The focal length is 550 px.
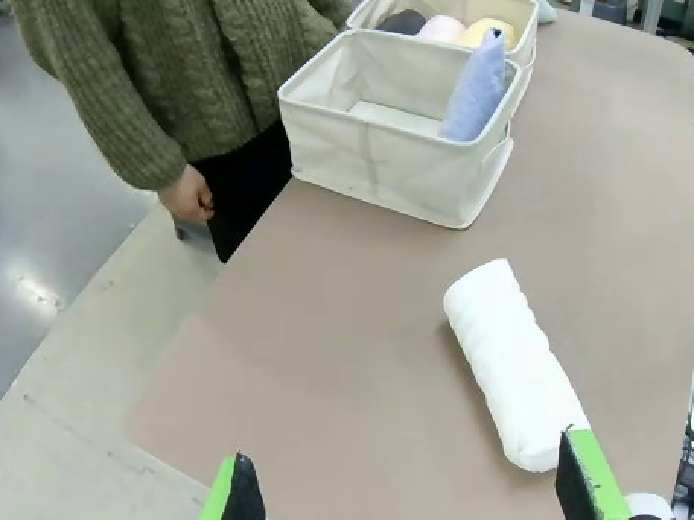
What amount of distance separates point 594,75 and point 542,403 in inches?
28.66

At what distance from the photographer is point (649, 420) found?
0.526 m

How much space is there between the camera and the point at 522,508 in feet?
1.591

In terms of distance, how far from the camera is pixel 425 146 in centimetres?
63.8

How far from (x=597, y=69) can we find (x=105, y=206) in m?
1.905

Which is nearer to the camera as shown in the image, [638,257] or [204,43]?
[638,257]

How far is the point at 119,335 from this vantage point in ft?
5.584

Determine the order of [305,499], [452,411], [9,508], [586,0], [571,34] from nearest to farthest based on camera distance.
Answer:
[305,499] → [452,411] → [571,34] → [9,508] → [586,0]

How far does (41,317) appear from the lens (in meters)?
1.793

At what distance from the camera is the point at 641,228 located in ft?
2.281

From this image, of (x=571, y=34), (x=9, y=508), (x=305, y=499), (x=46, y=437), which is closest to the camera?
(x=305, y=499)

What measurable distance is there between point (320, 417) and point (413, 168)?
12.57 inches

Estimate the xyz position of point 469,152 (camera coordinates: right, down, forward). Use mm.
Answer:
(141, -125, 621)

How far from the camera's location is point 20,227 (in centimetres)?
211.7

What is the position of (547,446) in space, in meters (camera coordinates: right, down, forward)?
(0.182, 0.167, 0.457)

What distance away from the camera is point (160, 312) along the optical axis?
5.720 ft

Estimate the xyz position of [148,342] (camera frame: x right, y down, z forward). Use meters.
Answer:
(-0.635, 0.258, 1.670)

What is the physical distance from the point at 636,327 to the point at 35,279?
2.047m

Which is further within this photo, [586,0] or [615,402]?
[586,0]

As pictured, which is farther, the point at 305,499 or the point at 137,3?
the point at 137,3

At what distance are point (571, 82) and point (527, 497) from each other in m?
0.744

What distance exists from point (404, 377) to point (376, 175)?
0.892ft

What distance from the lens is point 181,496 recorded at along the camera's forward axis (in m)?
1.350
